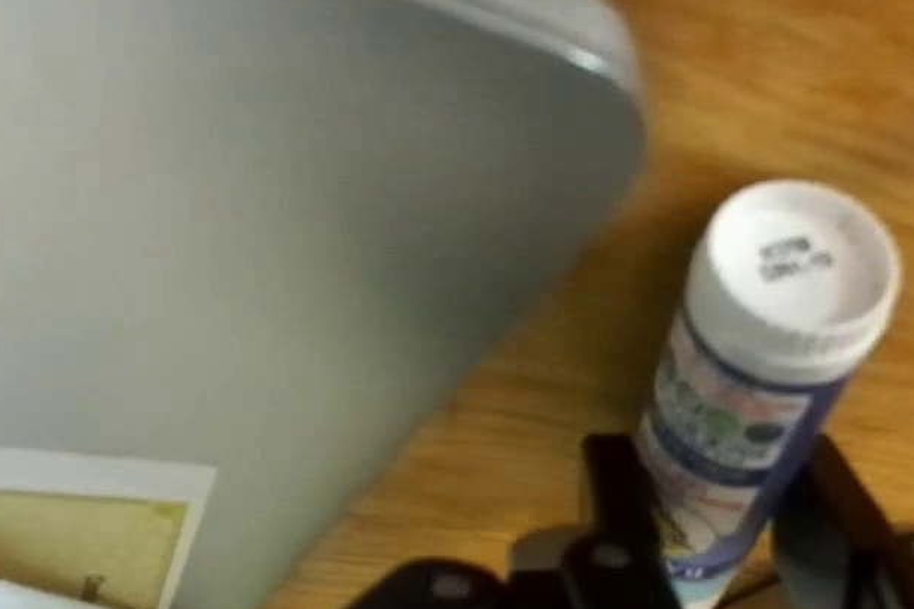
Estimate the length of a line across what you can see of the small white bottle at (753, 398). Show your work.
True span ≈ 2.1 cm
Edge pixels: (664, 345), (818, 437)
Apparent span = sqrt((818 - 664)^2 + (437 - 345)^2) = 179 px
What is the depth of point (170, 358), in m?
0.126
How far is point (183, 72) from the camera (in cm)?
9.3
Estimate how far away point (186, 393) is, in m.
0.133
